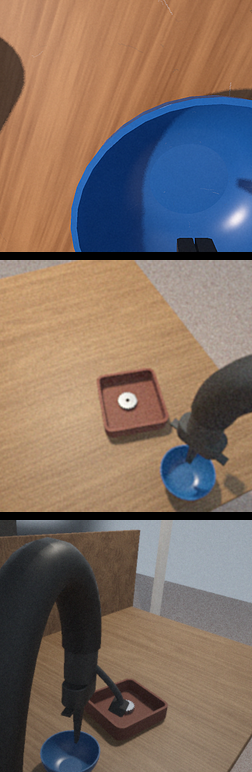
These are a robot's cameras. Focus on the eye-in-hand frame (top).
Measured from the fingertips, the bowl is 3 in away.
